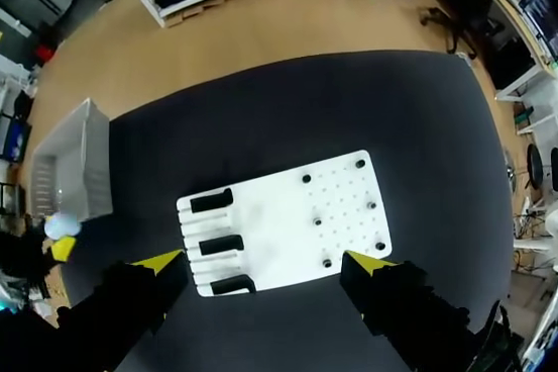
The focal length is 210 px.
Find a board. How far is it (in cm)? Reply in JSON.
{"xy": [297, 210], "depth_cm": 28.8}
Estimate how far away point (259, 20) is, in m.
1.233
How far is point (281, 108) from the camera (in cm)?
31.6
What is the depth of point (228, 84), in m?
0.333
